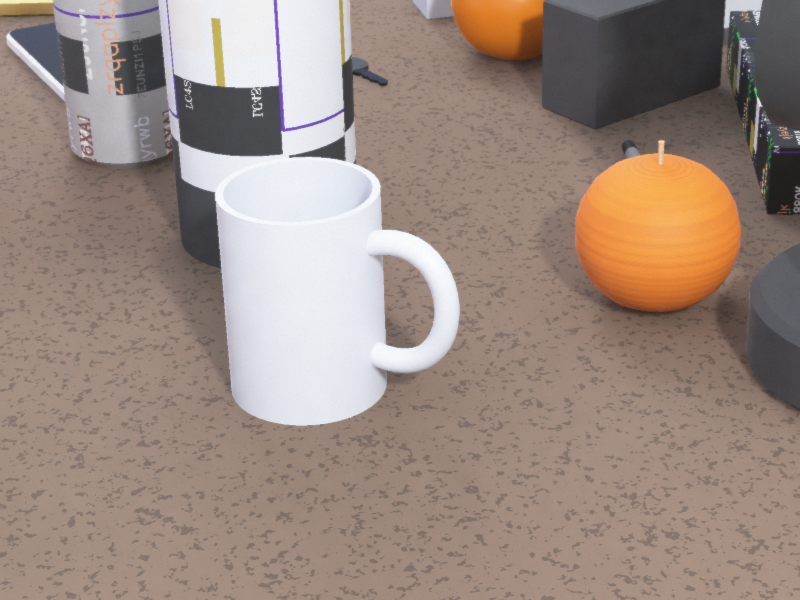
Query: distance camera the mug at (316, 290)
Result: 67.1 cm.
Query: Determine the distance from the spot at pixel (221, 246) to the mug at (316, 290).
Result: 4.5 cm.
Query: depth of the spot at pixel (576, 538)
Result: 62.7 cm.
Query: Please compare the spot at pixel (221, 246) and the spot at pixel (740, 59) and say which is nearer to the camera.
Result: The spot at pixel (221, 246).
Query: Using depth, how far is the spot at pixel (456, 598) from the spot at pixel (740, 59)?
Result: 47.6 cm.
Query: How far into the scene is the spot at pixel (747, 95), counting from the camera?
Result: 94.1 cm.
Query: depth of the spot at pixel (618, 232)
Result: 74.1 cm.
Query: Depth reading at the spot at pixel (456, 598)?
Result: 59.8 cm.
